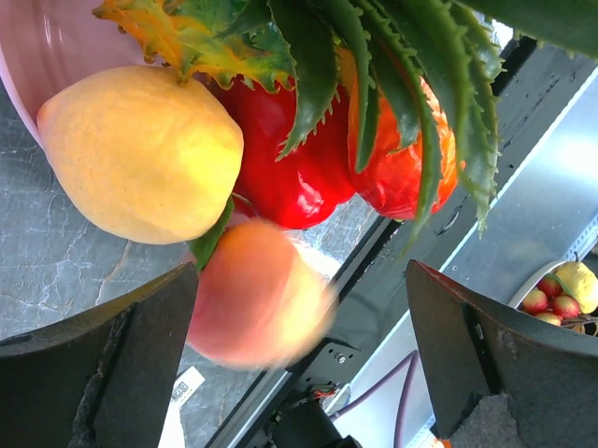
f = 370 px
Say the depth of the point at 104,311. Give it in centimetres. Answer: roughly 9 centimetres
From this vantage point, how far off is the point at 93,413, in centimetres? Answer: roughly 8 centimetres
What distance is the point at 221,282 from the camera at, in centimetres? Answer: roughly 17 centimetres
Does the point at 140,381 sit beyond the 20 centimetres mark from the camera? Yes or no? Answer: no
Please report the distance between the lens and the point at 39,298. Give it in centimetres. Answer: roughly 21 centimetres
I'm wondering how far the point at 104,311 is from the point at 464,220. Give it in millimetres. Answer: roughly 403 millimetres
